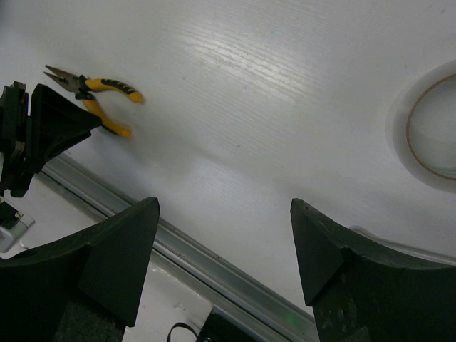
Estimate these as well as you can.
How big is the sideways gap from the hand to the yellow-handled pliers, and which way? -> 20 centimetres left
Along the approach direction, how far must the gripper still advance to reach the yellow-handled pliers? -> Roughly 24 centimetres
